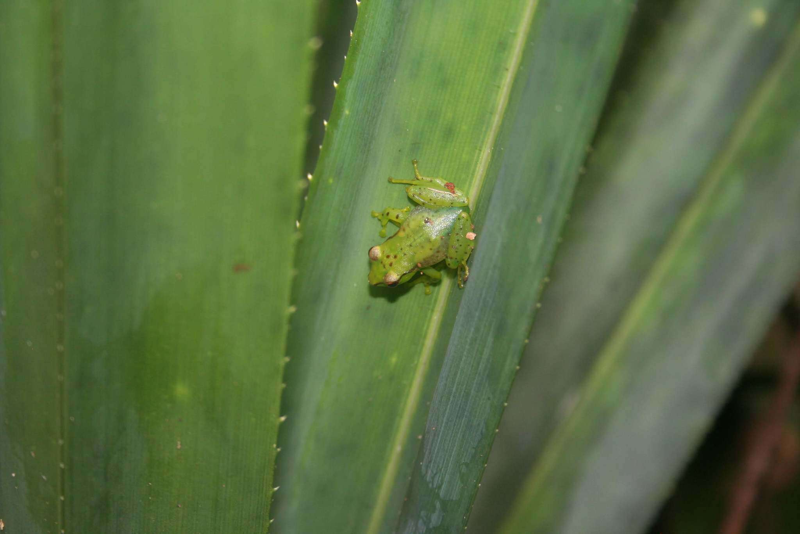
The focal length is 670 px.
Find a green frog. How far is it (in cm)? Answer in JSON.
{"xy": [423, 234], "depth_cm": 12.9}
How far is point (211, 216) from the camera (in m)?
0.084
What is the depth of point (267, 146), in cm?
7.9
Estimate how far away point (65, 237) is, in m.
0.087
